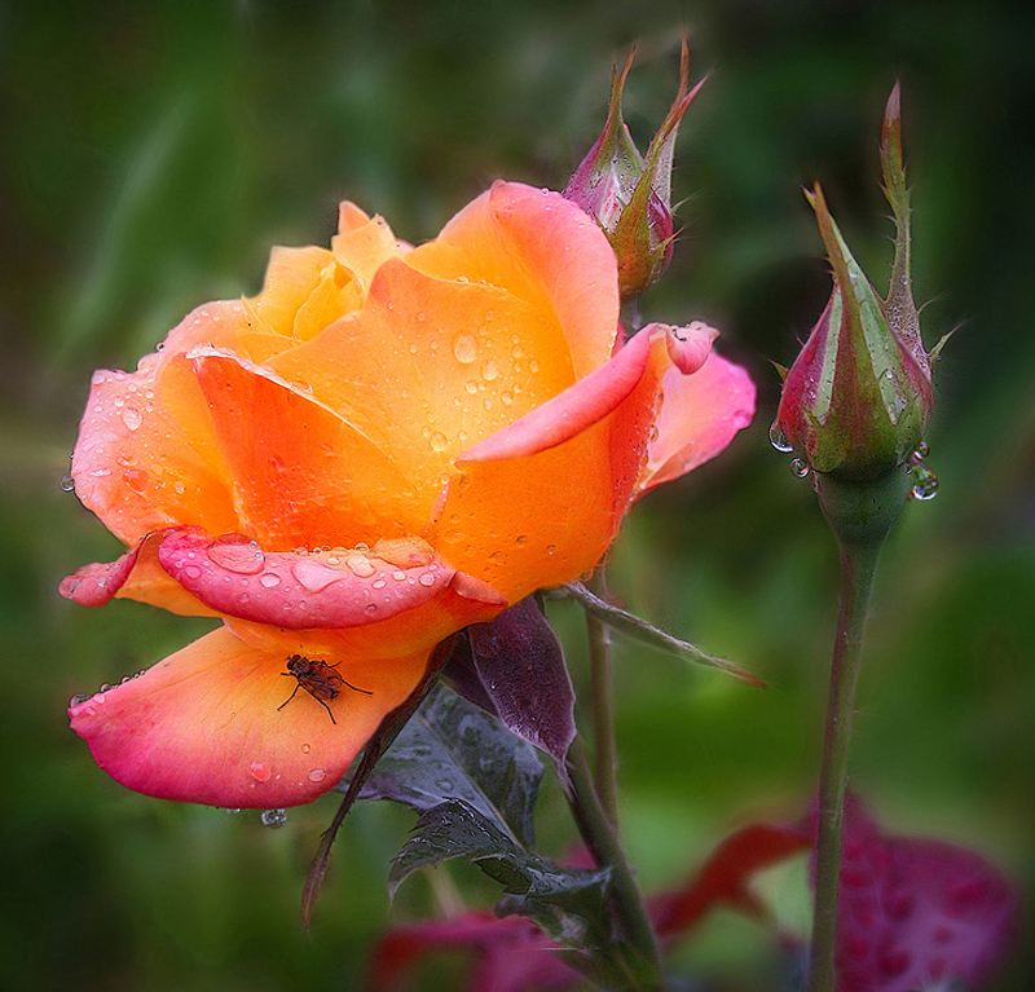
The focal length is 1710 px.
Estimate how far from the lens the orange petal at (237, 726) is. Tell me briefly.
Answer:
About 16.9 centimetres from the camera.
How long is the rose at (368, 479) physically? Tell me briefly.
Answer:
7.2 centimetres end to end.
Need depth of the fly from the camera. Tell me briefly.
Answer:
Estimated at 17.1 centimetres.
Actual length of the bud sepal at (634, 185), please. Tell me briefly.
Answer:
I'd guess 2.7 centimetres.
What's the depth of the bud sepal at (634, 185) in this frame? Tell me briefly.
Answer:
About 18.8 centimetres.
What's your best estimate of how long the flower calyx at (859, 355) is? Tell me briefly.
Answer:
4.0 centimetres.
